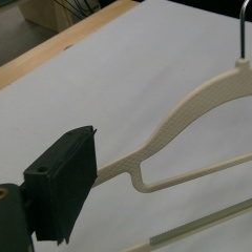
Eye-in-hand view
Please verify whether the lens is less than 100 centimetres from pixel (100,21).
yes
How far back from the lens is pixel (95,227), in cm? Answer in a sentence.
The depth is 23.2 centimetres.
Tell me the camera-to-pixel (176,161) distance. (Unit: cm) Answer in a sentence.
It's 26.5 centimetres away.
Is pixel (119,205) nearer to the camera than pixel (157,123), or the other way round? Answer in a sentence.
I'd say pixel (119,205).
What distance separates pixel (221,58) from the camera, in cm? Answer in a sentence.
Its depth is about 37.7 centimetres.
